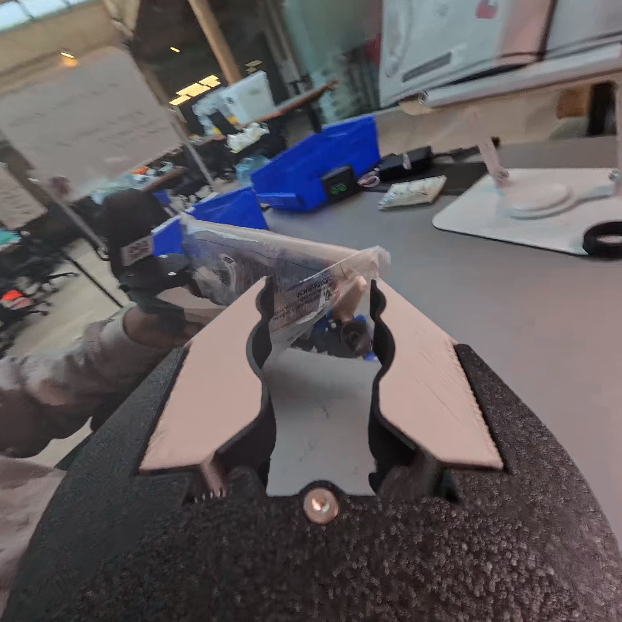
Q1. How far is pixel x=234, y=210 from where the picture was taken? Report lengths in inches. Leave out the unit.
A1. 25.5

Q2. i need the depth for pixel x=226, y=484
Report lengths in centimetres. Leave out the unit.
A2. 6.7

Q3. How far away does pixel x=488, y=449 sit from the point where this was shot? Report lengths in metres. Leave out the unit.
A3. 0.063

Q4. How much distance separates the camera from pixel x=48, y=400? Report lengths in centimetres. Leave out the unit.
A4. 40.8

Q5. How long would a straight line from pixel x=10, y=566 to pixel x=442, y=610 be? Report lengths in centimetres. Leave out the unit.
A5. 31.0

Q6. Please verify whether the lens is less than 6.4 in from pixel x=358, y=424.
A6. No

